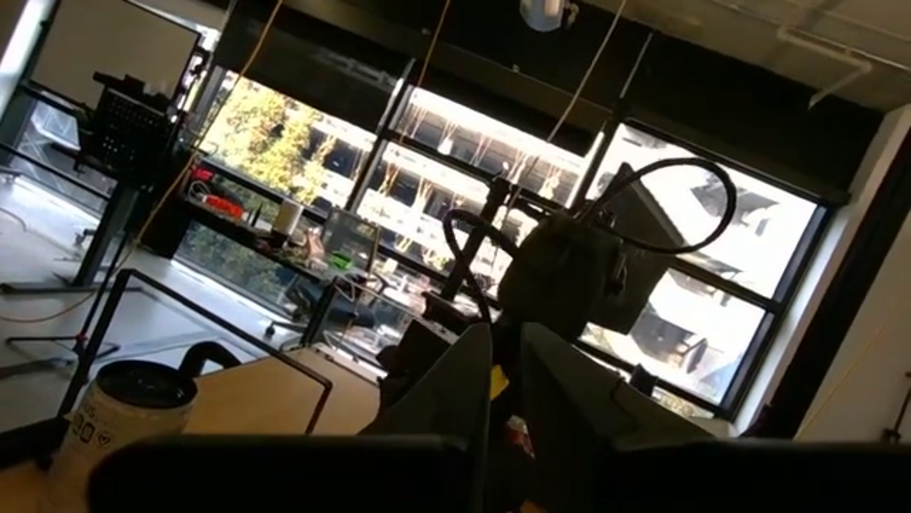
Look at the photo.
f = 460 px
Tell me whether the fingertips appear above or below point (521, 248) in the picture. Below
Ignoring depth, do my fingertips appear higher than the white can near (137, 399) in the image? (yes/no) Yes
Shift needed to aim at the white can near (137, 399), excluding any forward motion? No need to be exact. Left: 20 cm; down: 11 cm
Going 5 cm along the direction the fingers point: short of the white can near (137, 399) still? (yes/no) Yes
